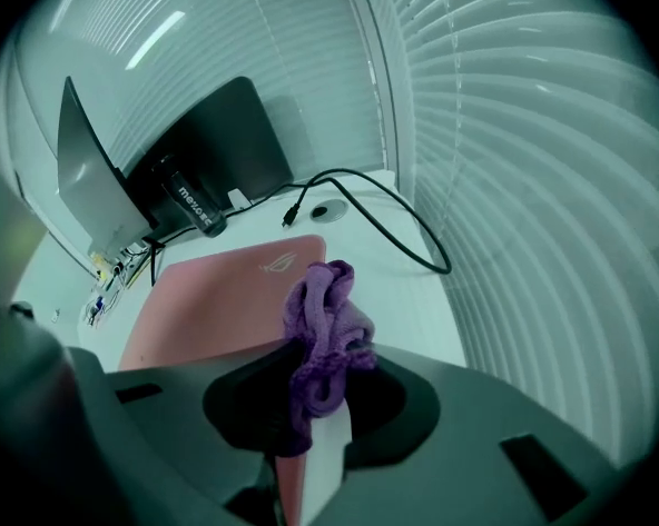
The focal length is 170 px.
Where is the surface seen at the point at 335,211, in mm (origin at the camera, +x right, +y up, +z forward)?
(10, 84, 270)

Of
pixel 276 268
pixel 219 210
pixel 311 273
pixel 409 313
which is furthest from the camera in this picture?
pixel 219 210

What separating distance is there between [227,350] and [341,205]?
0.883 feet

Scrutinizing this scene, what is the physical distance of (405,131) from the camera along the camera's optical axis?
256 mm

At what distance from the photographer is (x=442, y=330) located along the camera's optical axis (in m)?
0.127

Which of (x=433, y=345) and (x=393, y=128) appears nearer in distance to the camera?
(x=433, y=345)

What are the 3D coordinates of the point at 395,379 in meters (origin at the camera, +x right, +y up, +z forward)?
(0.027, -0.047, 0.058)

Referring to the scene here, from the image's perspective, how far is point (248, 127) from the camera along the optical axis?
23.8 cm

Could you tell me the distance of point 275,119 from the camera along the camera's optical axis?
271mm

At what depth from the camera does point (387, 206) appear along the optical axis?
0.246m

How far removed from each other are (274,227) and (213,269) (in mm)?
136

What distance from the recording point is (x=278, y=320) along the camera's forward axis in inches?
6.83

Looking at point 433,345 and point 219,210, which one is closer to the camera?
point 433,345

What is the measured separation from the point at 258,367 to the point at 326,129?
0.387m

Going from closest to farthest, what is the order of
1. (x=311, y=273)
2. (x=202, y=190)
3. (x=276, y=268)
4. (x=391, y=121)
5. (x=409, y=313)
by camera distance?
(x=311, y=273), (x=409, y=313), (x=276, y=268), (x=391, y=121), (x=202, y=190)

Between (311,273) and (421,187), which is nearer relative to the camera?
(311,273)

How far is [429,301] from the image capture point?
0.147 metres

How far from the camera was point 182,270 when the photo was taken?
300 millimetres

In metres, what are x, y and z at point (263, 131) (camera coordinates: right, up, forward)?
(-0.120, 0.242, 0.249)

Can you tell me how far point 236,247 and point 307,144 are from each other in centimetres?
26.1

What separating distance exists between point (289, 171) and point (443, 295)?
0.343 meters

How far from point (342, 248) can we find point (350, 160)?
0.240m

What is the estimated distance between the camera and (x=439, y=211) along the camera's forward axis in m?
0.244
